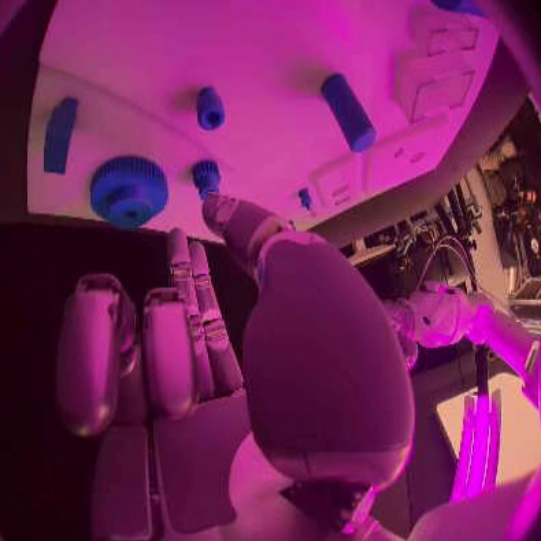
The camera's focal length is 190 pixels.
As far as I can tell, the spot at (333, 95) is 8.5 centimeters from the camera.
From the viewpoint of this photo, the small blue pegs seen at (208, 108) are 6.7 centimeters away.
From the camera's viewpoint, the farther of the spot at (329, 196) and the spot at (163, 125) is the spot at (329, 196).
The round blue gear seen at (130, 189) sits 9.5 centimeters from the camera.
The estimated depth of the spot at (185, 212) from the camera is 17.3 centimeters.
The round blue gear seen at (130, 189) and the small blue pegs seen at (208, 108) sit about 7.2 centimeters from each other.
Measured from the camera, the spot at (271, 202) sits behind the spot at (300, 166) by 4.9 centimeters.
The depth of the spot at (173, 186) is 13.1 centimeters.
